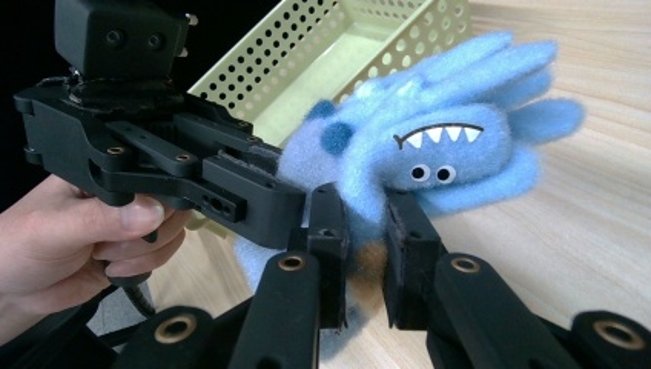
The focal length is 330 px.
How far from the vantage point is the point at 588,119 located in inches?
8.75

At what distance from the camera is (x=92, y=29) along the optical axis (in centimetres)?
14.0

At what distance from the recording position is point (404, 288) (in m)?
0.070

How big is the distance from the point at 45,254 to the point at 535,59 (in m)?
0.203

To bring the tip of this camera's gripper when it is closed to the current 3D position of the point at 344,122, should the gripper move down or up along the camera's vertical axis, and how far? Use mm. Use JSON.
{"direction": "up", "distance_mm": 32}

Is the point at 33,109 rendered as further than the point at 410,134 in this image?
Yes

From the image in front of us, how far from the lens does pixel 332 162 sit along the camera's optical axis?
0.392ft

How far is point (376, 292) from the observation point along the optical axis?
8.5 centimetres

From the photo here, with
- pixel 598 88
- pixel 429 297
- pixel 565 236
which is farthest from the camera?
pixel 598 88

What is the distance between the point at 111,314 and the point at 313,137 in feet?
5.056

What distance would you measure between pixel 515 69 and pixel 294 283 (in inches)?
2.95

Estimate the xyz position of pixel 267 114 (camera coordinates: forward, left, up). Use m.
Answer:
(0.427, 0.072, 0.091)

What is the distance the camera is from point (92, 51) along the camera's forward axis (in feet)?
0.476

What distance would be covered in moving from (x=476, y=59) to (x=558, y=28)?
25.5 cm

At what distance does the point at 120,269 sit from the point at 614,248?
27.1 centimetres

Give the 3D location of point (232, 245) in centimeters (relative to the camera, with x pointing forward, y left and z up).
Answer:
(33.2, 9.1, -5.9)

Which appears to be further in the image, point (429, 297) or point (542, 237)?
point (542, 237)

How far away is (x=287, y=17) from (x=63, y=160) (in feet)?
1.103

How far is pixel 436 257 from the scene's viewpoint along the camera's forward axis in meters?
0.068

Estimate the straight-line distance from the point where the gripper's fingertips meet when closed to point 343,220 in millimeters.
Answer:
35

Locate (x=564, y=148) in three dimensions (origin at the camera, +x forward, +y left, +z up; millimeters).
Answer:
(220, -160, 25)

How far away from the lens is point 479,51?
0.302 feet

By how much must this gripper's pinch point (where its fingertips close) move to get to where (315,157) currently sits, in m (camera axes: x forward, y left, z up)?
(0.009, 0.012, 0.018)

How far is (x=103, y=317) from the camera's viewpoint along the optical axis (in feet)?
4.230

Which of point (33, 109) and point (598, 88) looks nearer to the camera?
point (33, 109)

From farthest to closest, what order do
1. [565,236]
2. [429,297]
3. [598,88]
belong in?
[598,88] → [565,236] → [429,297]

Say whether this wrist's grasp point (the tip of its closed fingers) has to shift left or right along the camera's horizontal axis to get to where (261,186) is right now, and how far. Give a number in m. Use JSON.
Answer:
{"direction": "left", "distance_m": 0.030}
